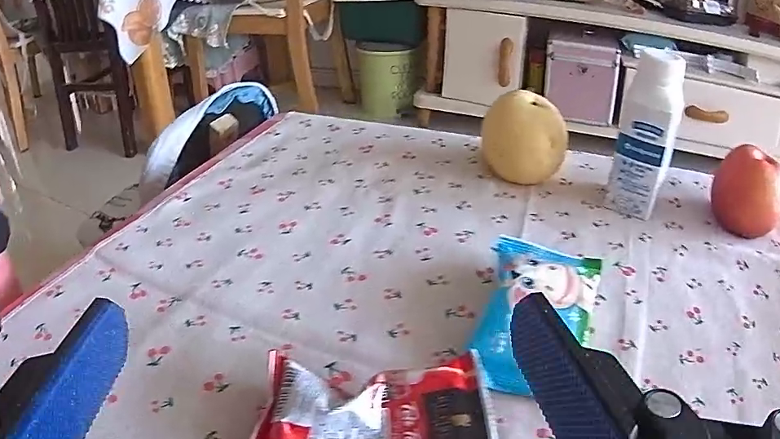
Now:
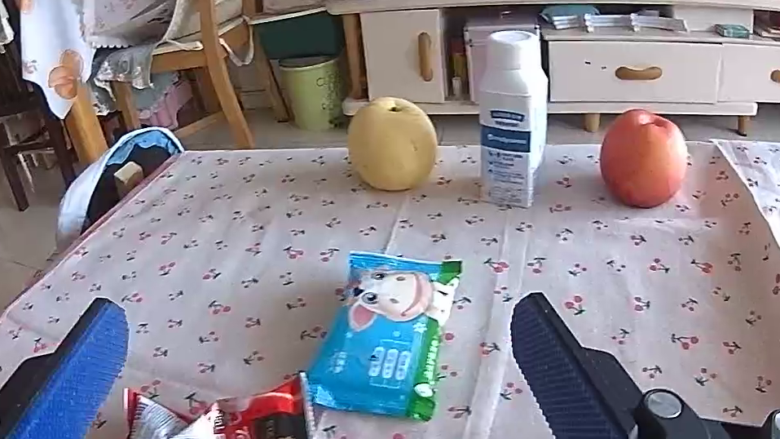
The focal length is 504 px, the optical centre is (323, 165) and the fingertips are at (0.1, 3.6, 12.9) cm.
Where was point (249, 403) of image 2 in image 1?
[421, 376]
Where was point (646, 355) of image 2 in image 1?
[753, 367]
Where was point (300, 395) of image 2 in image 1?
[472, 371]
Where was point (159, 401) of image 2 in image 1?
[304, 367]
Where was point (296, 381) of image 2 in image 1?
[466, 357]
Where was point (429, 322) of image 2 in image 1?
[581, 313]
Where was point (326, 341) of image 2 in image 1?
[481, 321]
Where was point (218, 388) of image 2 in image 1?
[362, 360]
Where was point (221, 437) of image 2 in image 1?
[385, 411]
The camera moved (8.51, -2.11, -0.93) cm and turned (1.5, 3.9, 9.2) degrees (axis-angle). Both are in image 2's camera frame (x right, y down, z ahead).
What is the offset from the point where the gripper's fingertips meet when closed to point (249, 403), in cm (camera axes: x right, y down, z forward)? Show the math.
In image 1: (421, 376)
Lens distortion: too large to triangulate
Depth by eye ≈ 23.4 cm
Right of the camera ≈ -3.8 cm
Down from the camera ≈ 12.1 cm
From the fingertips = (right, down, depth) - fingertips = (-3.8, 12.1, 23.4) - (0.1, 3.6, 12.9) = (-3.9, 8.5, 10.5) cm
Between the fingers? no
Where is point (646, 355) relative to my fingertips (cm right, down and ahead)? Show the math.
In image 1: (753, 367)
Lens distortion: too large to triangulate
Depth by eye ≈ 23.0 cm
Right of the camera ≈ 18.5 cm
Down from the camera ≈ 10.9 cm
From the fingertips = (right, down, depth) - fingertips = (18.5, 10.9, 23.0) - (0.1, 3.6, 12.9) = (18.4, 7.3, 10.1) cm
Between the fingers? no
